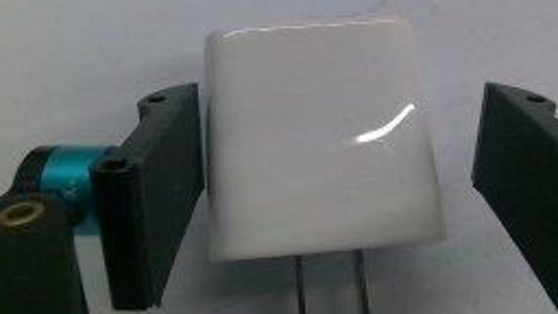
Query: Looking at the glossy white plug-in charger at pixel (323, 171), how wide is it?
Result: 4.0 cm
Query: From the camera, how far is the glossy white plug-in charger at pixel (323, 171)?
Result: 8.7 cm
